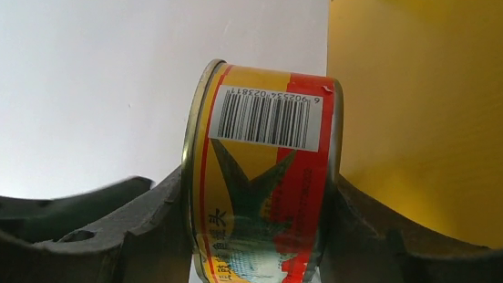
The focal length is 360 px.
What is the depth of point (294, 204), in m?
0.100
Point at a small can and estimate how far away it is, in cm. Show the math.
Position in the image: (264, 133)
Opposite edges: (183, 172), (330, 194)
Span in pixels = sqrt((330 - 183)**2 + (194 - 172)**2) = 149 px
Actual span ~ 4.3 cm
Distance = focal length * actual span / span in pixels = 360 * 4.3 / 149 = 10.4 cm
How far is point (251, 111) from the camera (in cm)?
10.4
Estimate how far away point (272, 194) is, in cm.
10.0
